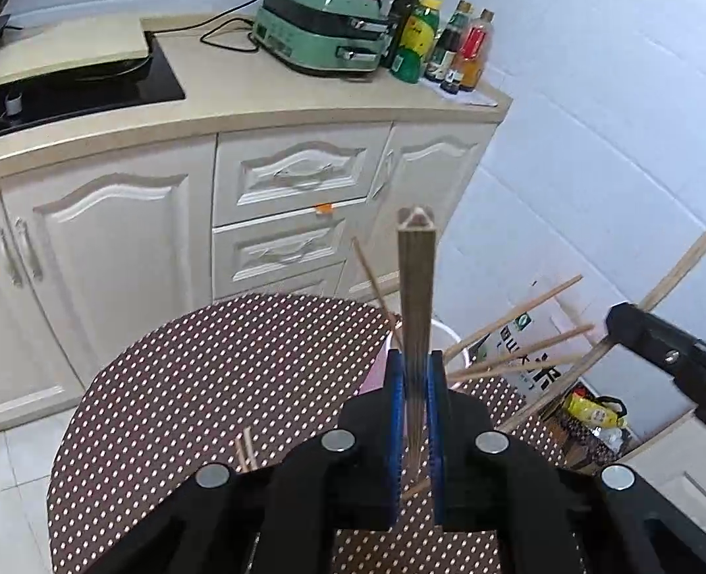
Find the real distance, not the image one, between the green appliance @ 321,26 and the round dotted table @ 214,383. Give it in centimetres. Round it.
approximately 72 centimetres
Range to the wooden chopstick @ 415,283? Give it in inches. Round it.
approximately 3 inches
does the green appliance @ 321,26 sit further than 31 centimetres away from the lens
yes
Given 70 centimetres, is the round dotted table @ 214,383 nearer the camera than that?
yes
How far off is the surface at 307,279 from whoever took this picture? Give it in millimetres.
approximately 1131 millimetres
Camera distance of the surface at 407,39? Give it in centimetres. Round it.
approximately 90 centimetres
